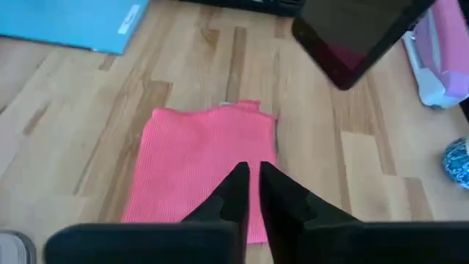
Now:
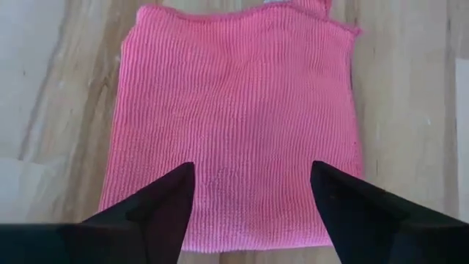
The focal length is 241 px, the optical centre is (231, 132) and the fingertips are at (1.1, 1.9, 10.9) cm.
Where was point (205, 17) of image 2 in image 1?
[189, 113]
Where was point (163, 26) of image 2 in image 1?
[166, 118]
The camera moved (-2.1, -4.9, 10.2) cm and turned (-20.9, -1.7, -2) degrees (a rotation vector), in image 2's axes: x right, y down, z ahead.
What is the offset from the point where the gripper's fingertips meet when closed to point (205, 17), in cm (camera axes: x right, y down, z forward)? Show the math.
Match in image 1: (189, 113)
Lens distortion: small
With the camera's turn undone = (189, 113) rotated by (20.9, 1.7, 2) degrees = (195, 16)
Shift in x = 195 - 205 = -10 px
Pixels from centre = 195 - 231 = -36 px
Depth = (focal length × move right - pixels from centre × move ahead) / shift = (241 × (-2.1) - (-36) × 10.2) / (-10) = (-506.1 - (-367.2)) / (-10) = -138.9 / (-10) = 13.9 cm
Right of the camera = (x - centre x) × depth / focal length = (205 - 231) × 13.9 / 241 = -1.5 cm
Down from the camera = (y - centre y) × depth / focal length = (17 - 132) × 13.9 / 241 = -6.6 cm
From the fingertips = (right, down, depth) - fingertips = (-1.5, -6.6, 13.9) - (1.1, 1.9, 10.9) = (-2.6, -8.5, 3.0) cm
Between the fingers? no
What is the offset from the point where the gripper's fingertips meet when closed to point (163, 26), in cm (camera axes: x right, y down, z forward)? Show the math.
Match in image 1: (166, 118)
Lens distortion: small
With the camera's turn undone = (166, 118) rotated by (20.9, 1.7, 2) degrees = (170, 22)
Shift in x = 170 - 163 = 7 px, too small to triangulate
Depth by eye ≈ 13.9 cm
Right of the camera = (x - centre x) × depth / focal length = (163 - 231) × 13.9 / 241 = -3.9 cm
Down from the camera = (y - centre y) × depth / focal length = (26 - 132) × 13.9 / 241 = -6.1 cm
From the fingertips = (right, down, depth) - fingertips = (-3.9, -6.1, 13.9) - (1.1, 1.9, 10.9) = (-5.0, -8.0, 3.0) cm
Between the fingers? no
